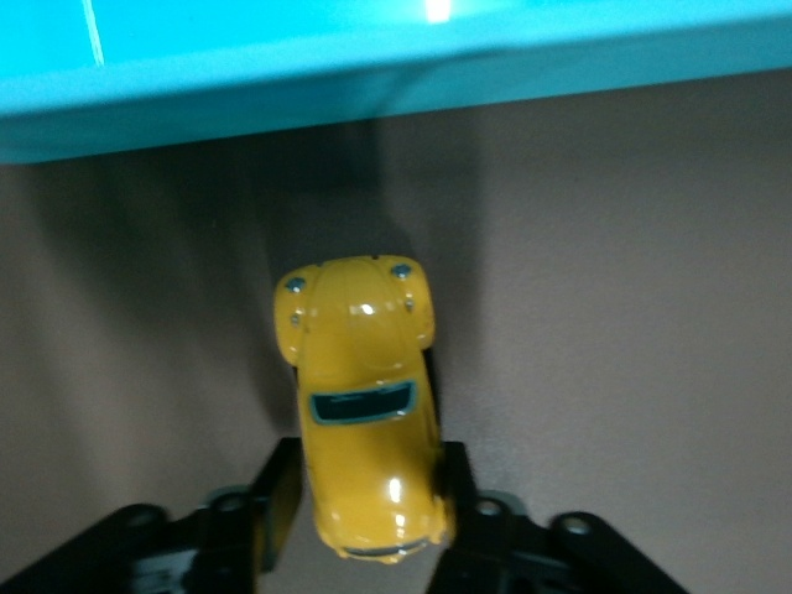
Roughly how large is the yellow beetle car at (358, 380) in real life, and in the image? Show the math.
Physical size ≈ 8.9 cm
Edge pixels: (350, 257), (370, 560)
Apparent size = √((370 - 350)² + (560 - 257)²) = 304 px
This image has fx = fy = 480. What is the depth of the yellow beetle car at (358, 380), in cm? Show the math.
Distance from the camera = focal length · physical size / apparent size = 480 · 8.9 / 304 = 14.1 cm
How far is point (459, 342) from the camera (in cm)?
17.0
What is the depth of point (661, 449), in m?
0.182
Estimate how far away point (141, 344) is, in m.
0.167
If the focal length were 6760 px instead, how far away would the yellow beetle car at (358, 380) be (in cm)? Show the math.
Distance from the camera = focal length · physical size / apparent size = 6760 · 8.9 / 304 = 197.9 cm
